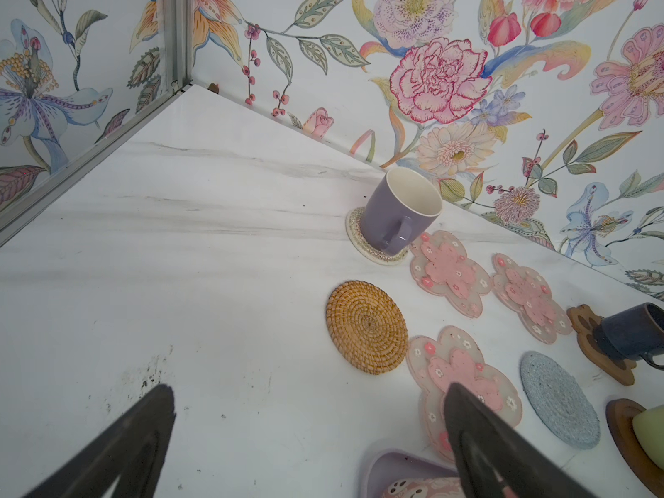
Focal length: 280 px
### teleop check: sideways distance from claw to the lavender cup? [meters] Roughly is fine.
right 0.13m

### Current distance from fingertips to the woven rattan coaster @ column 367, row 327? [meters] Roughly is fine.
0.25m

### How far am I from the beaded coaster @ column 378, row 256, measured at the fingertips? [meters] Roughly is fine.
0.33m

### how far ahead of the gripper tips is the lavender cup along its axis
[meters] Roughly is fine.
0.26m

